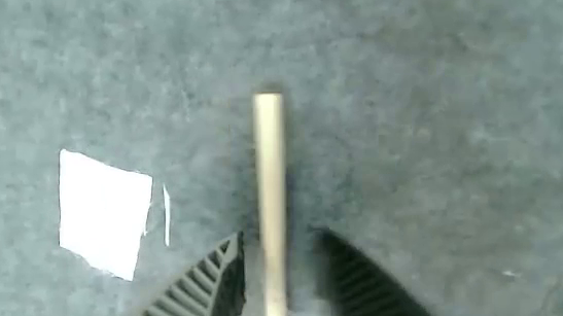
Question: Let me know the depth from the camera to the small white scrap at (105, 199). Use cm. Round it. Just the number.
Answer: 12

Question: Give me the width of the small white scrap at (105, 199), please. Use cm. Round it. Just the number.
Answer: 2

